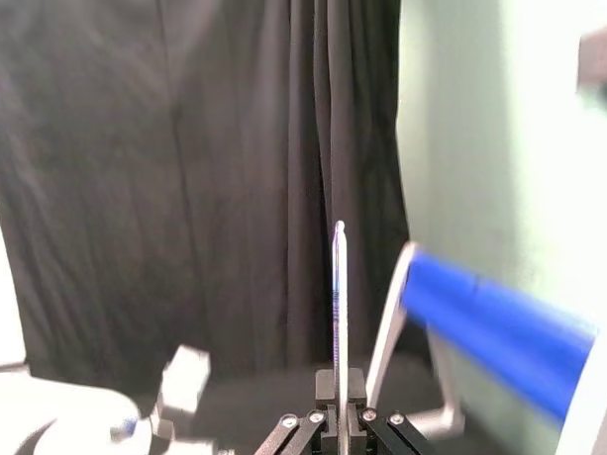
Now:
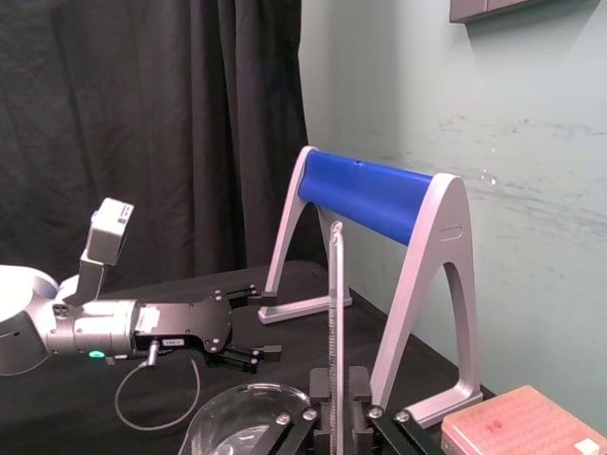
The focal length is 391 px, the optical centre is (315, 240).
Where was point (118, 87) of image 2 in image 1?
[223, 170]
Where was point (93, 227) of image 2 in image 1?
[165, 398]
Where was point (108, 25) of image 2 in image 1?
[217, 115]
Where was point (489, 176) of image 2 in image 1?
out of view
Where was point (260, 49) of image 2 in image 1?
[358, 130]
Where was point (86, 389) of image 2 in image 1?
out of view
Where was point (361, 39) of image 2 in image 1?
[466, 109]
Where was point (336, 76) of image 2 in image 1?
[437, 146]
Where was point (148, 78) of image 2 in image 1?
[249, 160]
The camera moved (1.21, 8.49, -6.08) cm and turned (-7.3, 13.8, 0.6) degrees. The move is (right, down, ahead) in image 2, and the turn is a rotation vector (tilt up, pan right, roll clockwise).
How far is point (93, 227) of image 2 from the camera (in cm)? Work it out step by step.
In image 1: (165, 398)
Lens distortion: small
Without the rotation = (165, 398) rotated by (7.3, -13.8, -0.6) degrees = (55, 361)
Parallax in y = 361 − 227 = 134 px
Pixels from centre = 361 − 240 = 121 px
Depth = (focal length × move down − pixels from centre × move ahead) / parallax = (391 × 8.49 − 121 × (-6.08)) / 134 = (3319.59 − (-735.68)) / 134 = 4055.27 / 134 = 30.3 cm
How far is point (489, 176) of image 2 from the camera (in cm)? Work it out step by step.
In image 1: out of view, so can't triangulate
Depth ≈ 74.2 cm
